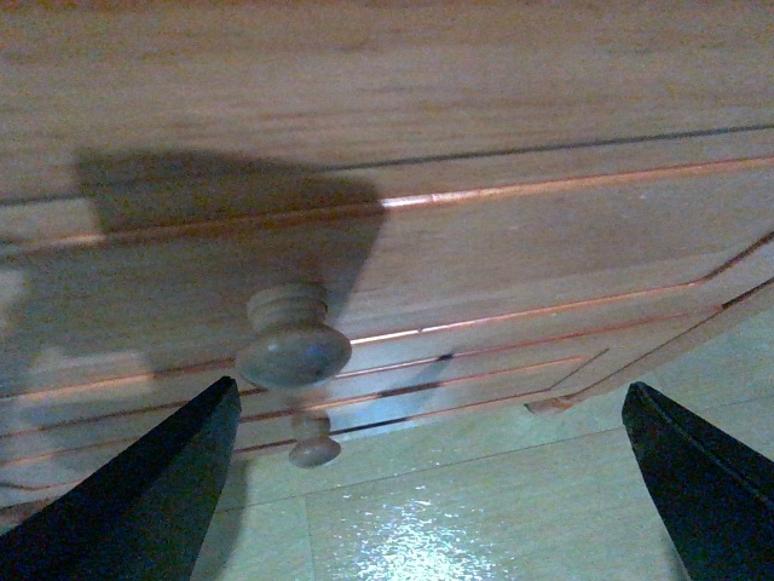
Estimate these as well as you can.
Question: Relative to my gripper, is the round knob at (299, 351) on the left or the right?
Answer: Left

